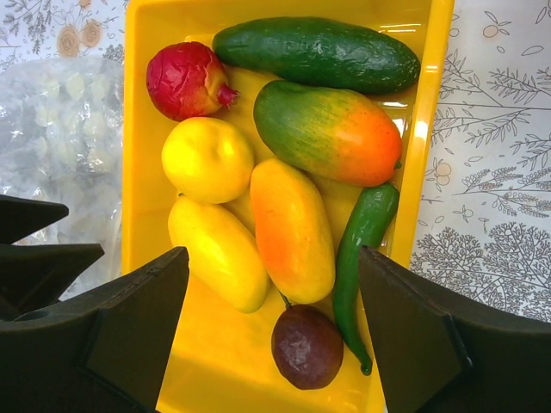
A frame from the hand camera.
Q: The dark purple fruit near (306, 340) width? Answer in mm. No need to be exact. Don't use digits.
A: sixty millimetres
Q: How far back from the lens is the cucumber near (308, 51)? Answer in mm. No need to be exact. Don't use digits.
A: two hundred thirty-six millimetres
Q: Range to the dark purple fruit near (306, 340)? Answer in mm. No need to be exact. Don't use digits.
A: two hundred fifty-eight millimetres
